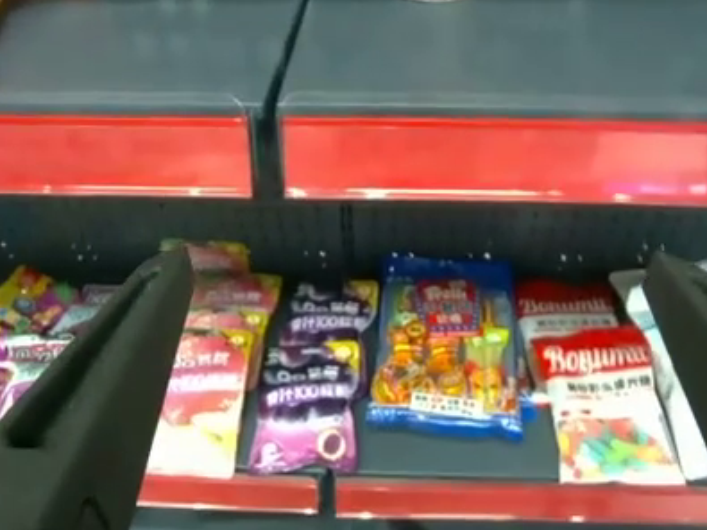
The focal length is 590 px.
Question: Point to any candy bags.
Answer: (432, 351)

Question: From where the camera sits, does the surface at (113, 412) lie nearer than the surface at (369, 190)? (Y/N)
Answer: Y

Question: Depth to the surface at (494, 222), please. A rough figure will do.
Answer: It's 0.70m away.

